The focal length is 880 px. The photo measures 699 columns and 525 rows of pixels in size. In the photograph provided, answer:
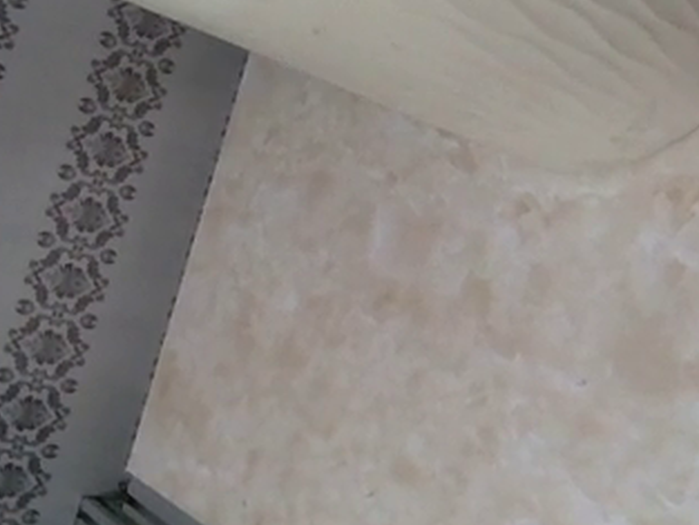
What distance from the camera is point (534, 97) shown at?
37.5 cm

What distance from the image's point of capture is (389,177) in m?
0.588

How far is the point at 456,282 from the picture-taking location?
1.683 ft

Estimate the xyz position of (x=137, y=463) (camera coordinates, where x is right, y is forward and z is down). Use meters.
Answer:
(-0.177, 0.753, 0.169)

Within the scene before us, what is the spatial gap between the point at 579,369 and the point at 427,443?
110mm

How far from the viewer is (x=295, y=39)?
33.6 cm

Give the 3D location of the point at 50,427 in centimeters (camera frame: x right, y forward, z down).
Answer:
(-26.0, 79.0, 14.5)

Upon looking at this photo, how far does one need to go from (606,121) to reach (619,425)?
14.2cm

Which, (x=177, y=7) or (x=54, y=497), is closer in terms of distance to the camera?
(x=177, y=7)

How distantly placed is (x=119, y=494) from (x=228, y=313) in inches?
9.19

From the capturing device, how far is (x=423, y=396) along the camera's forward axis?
1.674 ft

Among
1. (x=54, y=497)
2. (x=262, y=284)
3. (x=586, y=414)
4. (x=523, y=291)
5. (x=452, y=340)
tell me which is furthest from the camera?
(x=54, y=497)

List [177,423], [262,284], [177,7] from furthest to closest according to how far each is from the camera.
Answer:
[177,423]
[262,284]
[177,7]

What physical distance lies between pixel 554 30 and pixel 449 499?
259 millimetres

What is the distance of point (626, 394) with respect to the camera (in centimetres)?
40.4

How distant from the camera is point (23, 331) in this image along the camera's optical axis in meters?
0.769

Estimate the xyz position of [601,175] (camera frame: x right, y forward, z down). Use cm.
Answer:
(13.2, 45.0, -4.5)

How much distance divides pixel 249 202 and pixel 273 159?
40mm

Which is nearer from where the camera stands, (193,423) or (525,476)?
(525,476)

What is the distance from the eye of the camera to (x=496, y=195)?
1.657 ft

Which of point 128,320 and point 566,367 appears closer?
point 566,367

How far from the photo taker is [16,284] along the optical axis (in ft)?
2.497

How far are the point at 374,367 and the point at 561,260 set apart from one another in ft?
0.494
